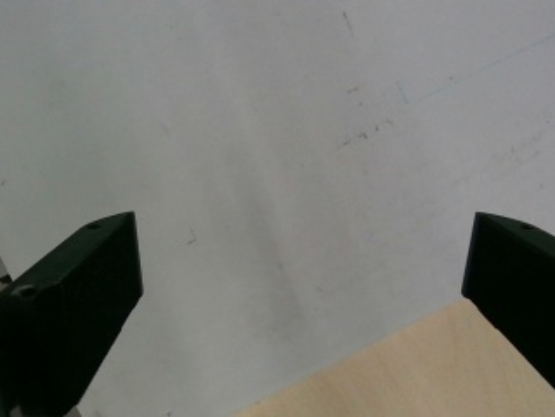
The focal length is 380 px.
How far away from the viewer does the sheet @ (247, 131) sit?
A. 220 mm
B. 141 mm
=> A
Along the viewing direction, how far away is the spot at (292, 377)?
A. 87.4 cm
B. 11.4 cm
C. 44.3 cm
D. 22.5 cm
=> D
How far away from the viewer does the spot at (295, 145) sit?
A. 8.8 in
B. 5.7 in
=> A
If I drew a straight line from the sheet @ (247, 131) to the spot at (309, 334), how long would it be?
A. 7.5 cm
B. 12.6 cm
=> B
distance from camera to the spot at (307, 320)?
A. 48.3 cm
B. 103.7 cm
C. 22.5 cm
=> C
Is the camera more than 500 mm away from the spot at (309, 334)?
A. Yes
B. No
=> B
